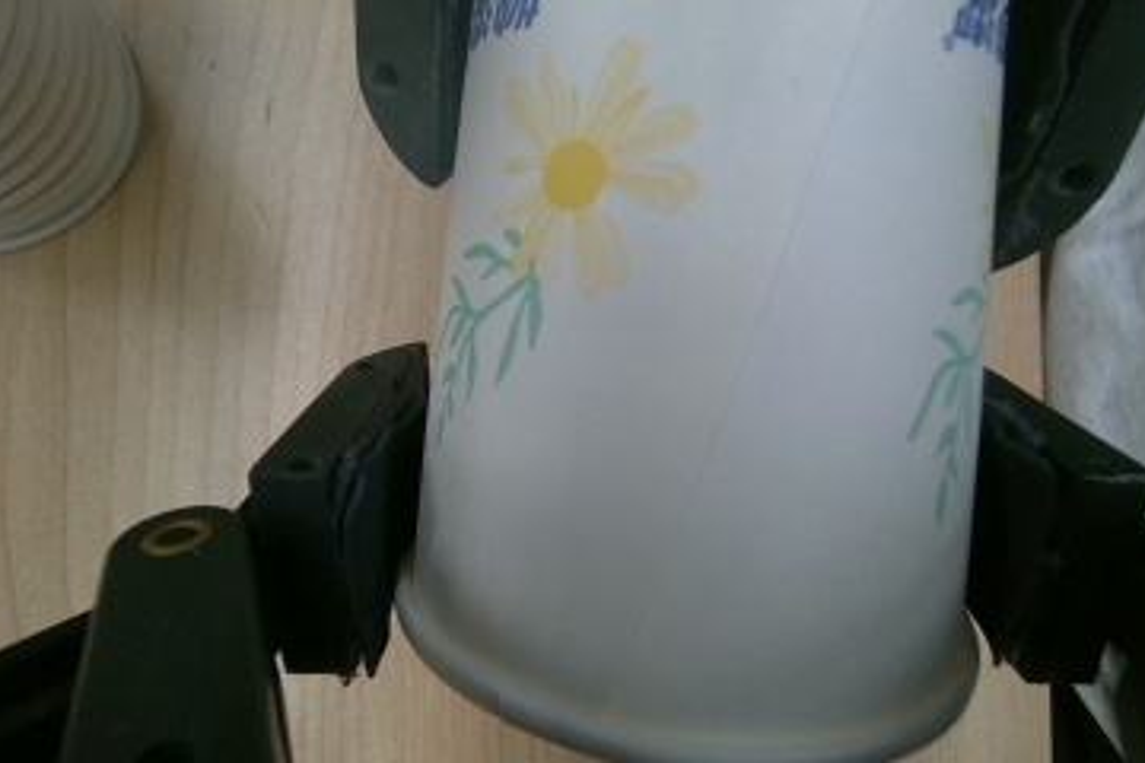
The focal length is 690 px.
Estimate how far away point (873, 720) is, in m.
0.06
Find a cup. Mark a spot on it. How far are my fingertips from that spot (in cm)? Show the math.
Where the fingertips would meet: pixel (649, 394), depth ≈ 11.2 cm
Cup: pixel (710, 367), depth ≈ 5.2 cm
Ahead = object depth − fingertip depth = 5.2 − 11.2 = -6.0 cm
Right of the fingertips ≈ -0.1 cm
Down from the fingertips ≈ -0.3 cm
Straight-line distance = √(ahead² + right² + down²) = √((-6.0)² + (-0.1)² + (-0.3)²) = 6.0 cm
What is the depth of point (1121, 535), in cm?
6.2
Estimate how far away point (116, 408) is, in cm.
15.7
